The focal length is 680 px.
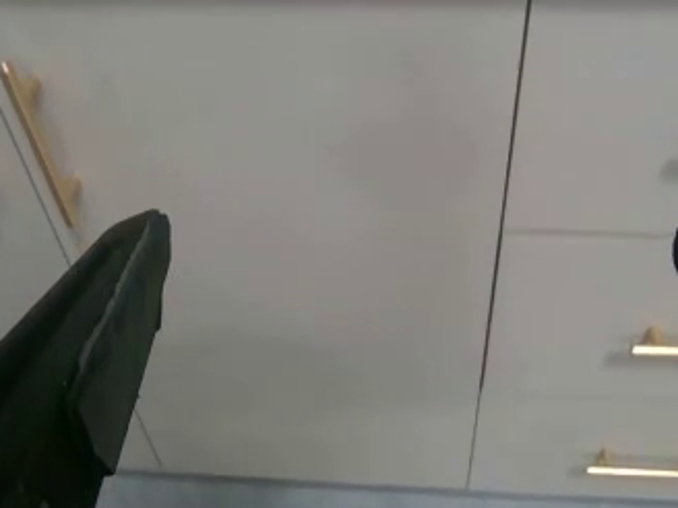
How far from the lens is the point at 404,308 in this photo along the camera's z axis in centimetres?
62.8

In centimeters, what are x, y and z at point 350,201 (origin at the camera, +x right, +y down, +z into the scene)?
(1.1, -4.3, 54.4)

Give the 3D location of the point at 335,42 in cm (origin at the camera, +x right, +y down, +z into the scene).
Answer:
(-0.1, -14.1, 44.8)

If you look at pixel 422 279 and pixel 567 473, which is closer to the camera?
pixel 422 279

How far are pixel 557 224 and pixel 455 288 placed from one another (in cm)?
11.1

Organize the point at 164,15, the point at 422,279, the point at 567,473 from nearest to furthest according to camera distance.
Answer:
the point at 164,15 → the point at 422,279 → the point at 567,473

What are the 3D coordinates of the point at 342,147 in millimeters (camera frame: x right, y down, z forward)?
(4, -80, 508)

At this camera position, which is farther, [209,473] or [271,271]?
[209,473]

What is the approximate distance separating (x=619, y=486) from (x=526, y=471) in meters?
0.12

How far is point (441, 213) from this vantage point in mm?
542

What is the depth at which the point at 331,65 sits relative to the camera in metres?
0.46

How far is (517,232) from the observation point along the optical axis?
54.7 cm

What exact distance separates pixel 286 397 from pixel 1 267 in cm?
31.7

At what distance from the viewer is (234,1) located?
1.428 ft

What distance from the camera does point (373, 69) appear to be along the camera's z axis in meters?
0.46

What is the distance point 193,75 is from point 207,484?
2.268 ft

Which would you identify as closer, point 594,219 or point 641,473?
point 594,219

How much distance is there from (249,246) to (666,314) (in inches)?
15.01

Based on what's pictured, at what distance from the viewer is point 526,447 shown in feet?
2.53

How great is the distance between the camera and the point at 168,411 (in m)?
0.82

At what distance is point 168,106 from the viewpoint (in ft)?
1.64

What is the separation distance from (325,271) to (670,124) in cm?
30.4

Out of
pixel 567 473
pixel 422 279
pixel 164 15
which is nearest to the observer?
pixel 164 15
